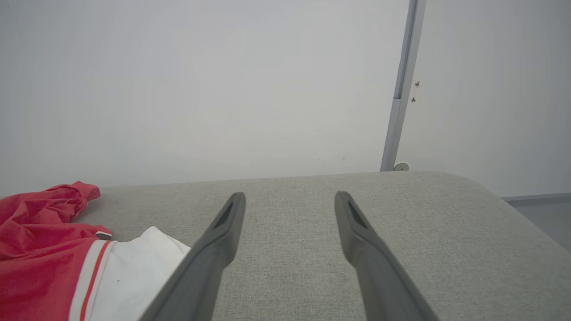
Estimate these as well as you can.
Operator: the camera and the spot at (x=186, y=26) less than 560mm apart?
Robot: Yes.
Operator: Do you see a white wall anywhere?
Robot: Yes.
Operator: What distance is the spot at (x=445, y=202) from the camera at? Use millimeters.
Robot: 328
